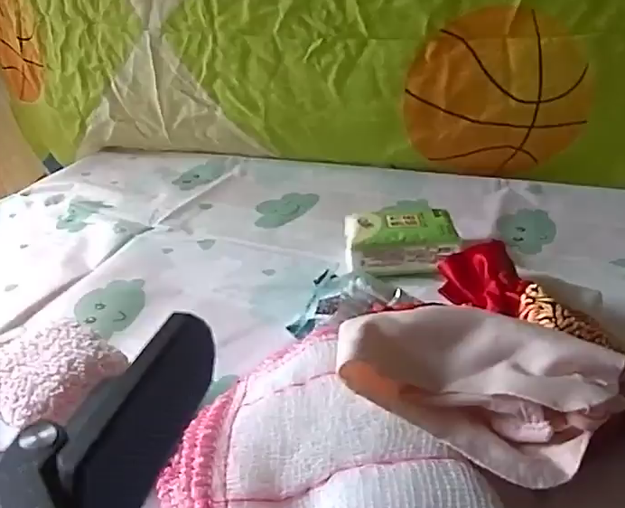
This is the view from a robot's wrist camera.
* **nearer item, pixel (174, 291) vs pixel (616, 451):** pixel (616, 451)
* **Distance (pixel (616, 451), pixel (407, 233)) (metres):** 0.182
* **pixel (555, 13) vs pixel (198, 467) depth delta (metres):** 0.155
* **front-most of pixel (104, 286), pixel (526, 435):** pixel (526, 435)
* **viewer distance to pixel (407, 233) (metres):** 0.334
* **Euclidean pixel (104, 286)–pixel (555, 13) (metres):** 0.367
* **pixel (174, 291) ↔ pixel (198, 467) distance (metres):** 0.182
